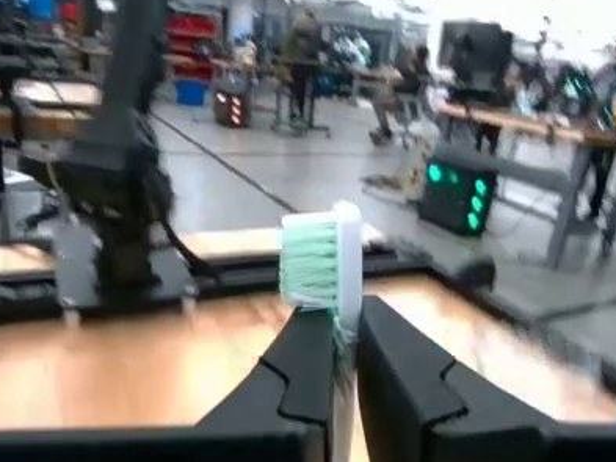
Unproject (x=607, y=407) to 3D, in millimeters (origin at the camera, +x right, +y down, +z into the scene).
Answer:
(247, 146, 420)

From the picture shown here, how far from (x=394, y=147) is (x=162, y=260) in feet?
18.174

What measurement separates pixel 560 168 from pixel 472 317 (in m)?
3.311

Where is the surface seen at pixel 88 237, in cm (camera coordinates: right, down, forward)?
(-25.0, 0.7, 57.2)

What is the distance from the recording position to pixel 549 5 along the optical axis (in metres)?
4.344

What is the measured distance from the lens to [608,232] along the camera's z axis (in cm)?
357.3

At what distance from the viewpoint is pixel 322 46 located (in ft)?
18.132

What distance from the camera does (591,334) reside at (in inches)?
96.39

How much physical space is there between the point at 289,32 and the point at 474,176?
2.994m

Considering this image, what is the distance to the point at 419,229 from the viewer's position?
143.16 inches

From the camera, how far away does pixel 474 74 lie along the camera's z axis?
3.959m

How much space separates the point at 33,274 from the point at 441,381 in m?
0.513

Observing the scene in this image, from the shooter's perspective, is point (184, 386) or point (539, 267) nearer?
point (184, 386)

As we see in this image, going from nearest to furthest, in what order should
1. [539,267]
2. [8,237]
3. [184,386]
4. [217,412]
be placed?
[217,412] → [184,386] → [8,237] → [539,267]

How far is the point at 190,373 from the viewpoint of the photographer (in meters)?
0.405

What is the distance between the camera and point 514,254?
3.410 metres

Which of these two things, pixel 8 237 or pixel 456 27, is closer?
pixel 8 237

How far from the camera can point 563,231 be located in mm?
3254

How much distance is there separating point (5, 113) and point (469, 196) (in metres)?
2.875

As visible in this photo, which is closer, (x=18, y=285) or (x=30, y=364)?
(x=30, y=364)

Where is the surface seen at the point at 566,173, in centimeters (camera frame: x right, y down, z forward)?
(163.2, -36.6, 322.2)

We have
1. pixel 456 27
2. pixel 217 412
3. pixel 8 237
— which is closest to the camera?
pixel 217 412

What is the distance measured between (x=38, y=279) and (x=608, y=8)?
4.822 m
